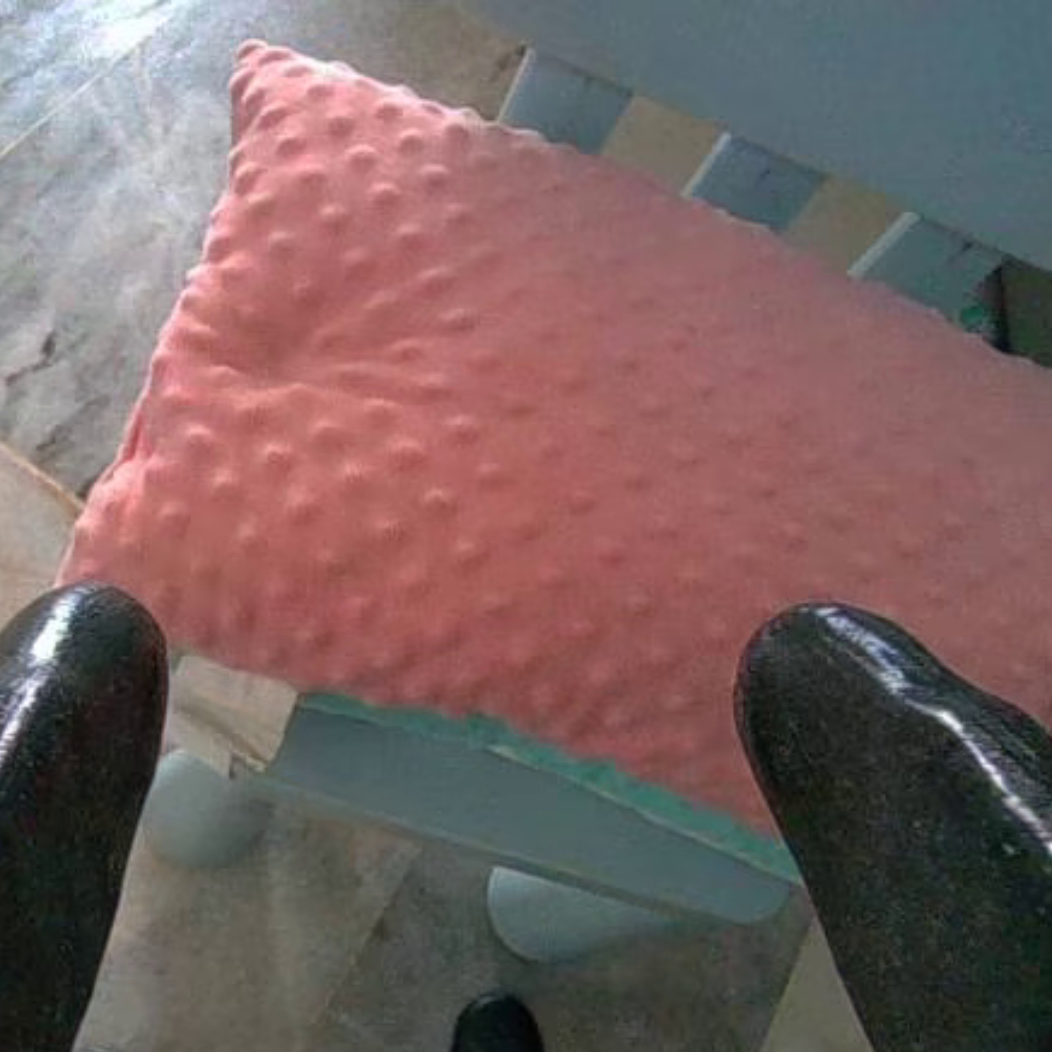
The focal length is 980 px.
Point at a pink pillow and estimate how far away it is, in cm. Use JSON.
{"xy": [498, 428], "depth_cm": 32.3}
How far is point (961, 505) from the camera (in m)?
0.343
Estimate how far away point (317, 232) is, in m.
0.347
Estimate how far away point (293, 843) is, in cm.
71.4
